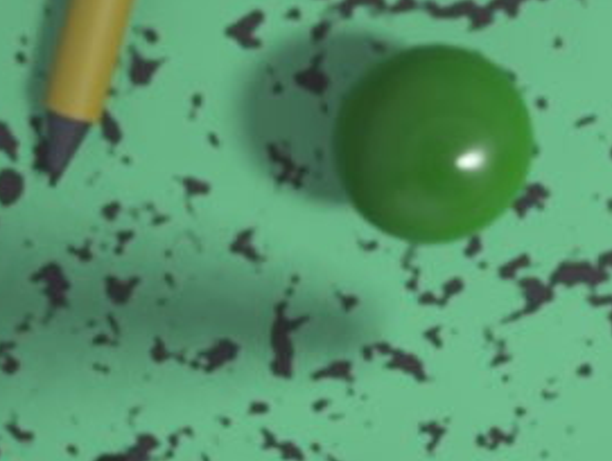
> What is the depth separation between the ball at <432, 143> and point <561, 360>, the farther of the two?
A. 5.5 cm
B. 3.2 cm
A.
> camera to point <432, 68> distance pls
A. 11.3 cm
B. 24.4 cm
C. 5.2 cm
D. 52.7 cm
A.
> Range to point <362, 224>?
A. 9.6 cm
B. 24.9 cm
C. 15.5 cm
C.
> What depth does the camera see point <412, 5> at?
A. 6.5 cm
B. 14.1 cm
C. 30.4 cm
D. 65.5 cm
B.
